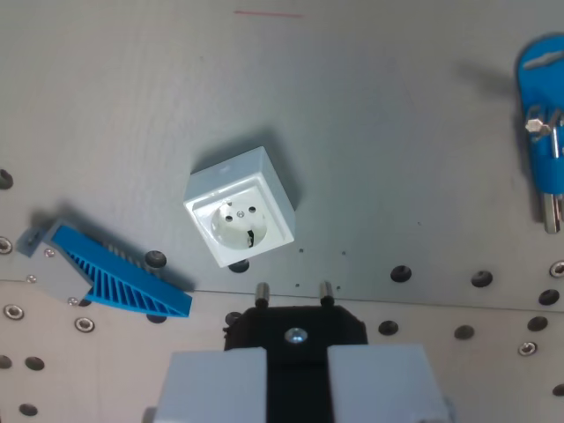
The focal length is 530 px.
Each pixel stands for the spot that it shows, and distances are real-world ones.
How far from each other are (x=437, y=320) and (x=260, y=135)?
0.237m

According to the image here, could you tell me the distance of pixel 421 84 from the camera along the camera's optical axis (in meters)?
0.381

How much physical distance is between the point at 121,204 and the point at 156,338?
5.56 inches

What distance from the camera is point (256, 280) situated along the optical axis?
0.461 m

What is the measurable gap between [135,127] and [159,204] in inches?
2.54

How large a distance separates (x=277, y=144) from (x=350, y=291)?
0.498ft

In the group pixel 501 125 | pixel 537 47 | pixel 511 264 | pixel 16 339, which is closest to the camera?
pixel 537 47

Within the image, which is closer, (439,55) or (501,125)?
(439,55)

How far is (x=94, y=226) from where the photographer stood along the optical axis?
0.435 metres

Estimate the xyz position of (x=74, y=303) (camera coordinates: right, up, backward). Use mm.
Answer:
(-168, -71, -420)

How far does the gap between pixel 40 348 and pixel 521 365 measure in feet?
1.494

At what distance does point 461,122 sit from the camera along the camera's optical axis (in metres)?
0.395

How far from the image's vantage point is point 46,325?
0.487m

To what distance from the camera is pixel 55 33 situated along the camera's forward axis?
363 mm

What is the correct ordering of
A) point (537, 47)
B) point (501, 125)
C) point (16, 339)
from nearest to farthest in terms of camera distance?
point (537, 47) → point (501, 125) → point (16, 339)

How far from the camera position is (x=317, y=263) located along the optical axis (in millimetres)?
453

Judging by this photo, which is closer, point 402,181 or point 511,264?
point 402,181

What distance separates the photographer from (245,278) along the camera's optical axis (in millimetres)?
460

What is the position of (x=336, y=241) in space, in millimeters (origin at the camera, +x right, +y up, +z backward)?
(40, -23, -442)

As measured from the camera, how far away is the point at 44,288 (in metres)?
0.412

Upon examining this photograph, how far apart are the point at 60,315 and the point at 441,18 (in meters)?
0.398

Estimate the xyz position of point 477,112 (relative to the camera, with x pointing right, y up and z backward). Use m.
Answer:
(0.138, 0.074, -0.392)
